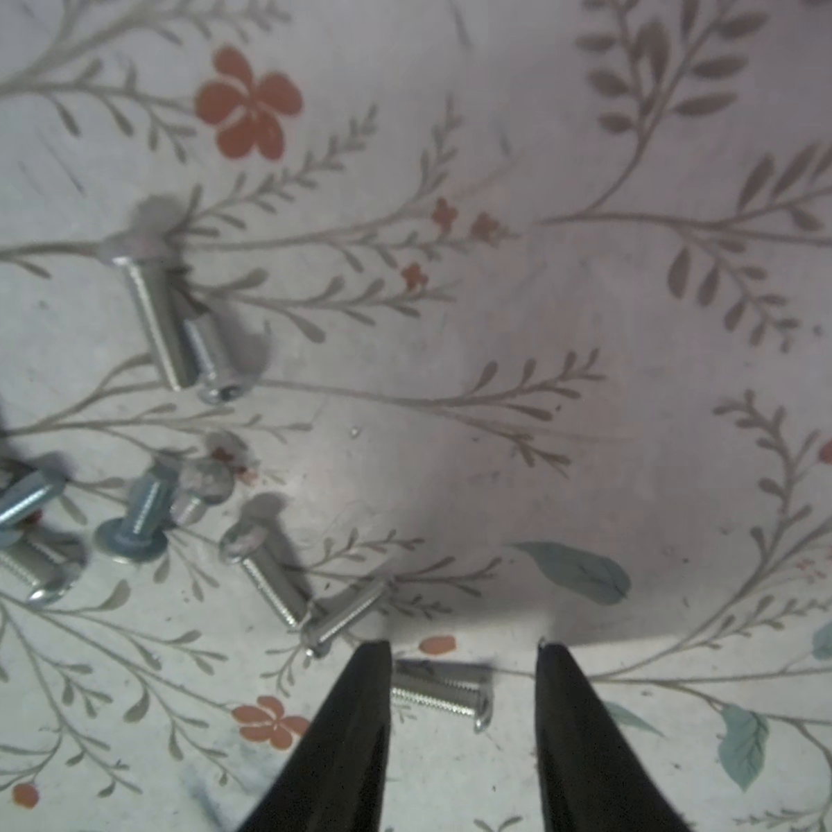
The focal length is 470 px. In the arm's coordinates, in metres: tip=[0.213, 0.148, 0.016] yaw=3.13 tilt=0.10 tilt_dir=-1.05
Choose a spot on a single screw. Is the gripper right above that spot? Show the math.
Single screw: pixel (440, 694)
Spot straight below the gripper: (464, 636)
Offset right in the image: about -0.006 m
Offset up in the image: about -0.016 m
Image right, in the arm's axes = (cos(yaw), sin(yaw)) = (cos(3.13), sin(3.13)) = (-1.000, 0.012)
Image up, in the arm's axes = (-sin(yaw), cos(yaw)) = (-0.012, -1.000)
Move = offset right * image right + offset up * image up = -0.006 * (-1.000, 0.012) + (-0.016) * (-0.012, -1.000) = (0.006, 0.016) m
Target = tip + move = (0.213, 0.148) + (0.006, 0.016) = (0.219, 0.164) m
Length of the move = sqrt(0.006^2 + 0.016^2) = 0.017 m
Lined up (within 0.02 m)? 0.017 < 0.02, so yes
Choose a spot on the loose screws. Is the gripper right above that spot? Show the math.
Loose screws: pixel (140, 518)
Spot straight below the gripper: (464, 636)
Offset right in the image: about -0.060 m
Offset up in the image: about 0.032 m
Image right, in the arm's axes = (cos(yaw), sin(yaw)) = (cos(3.13), sin(3.13)) = (-1.000, 0.012)
Image up, in the arm's axes = (-sin(yaw), cos(yaw)) = (-0.012, -1.000)
Move = offset right * image right + offset up * image up = -0.060 * (-1.000, 0.012) + 0.032 * (-0.012, -1.000) = (0.060, -0.033) m
Target = tip + move = (0.213, 0.148) + (0.060, -0.033) = (0.273, 0.115) m
Length of the move = sqrt(0.060^2 + (-0.033)^2) = 0.068 m
Lined up (within 0.02 m)? 0.068 >= 0.02, so no
